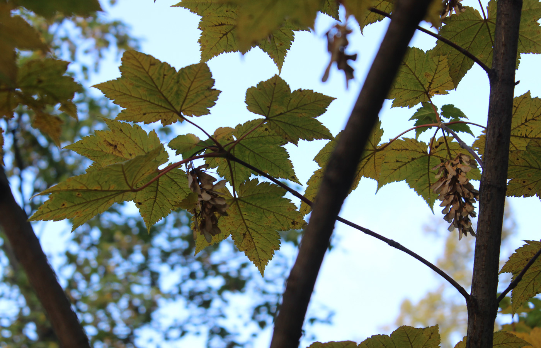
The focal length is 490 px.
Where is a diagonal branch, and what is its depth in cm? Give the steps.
Pixel: (442, 40)
Endpoints: (372, 7), (490, 70)
Size in the image = √((490 - 372)² + (70 - 7)²) = 134 px
True size ≈ 15.0 cm
Depth = focal length · true size / size in the image = 490 · 15.0 / 134 = 54.9 cm
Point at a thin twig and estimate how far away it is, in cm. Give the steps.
Pixel: (360, 228)
Endpoints: (230, 155), (469, 294)
Size in the image = √((469 - 230)² + (294 - 155)²) = 276 px
True size ≈ 29.7 cm
Depth = focal length · true size / size in the image = 490 · 29.7 / 276 = 52.7 cm
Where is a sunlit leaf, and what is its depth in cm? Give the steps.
Pixel: (97, 190)
Endpoints: (31, 220), (158, 161)
Size in the image = √((158 - 31)² + (220 - 161)²) = 140 px
True size ≈ 14.1 cm
Depth = focal length · true size / size in the image = 490 · 14.1 / 140 = 49.4 cm
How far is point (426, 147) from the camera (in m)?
0.676
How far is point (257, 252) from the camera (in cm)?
60.7
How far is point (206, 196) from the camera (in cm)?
54.1
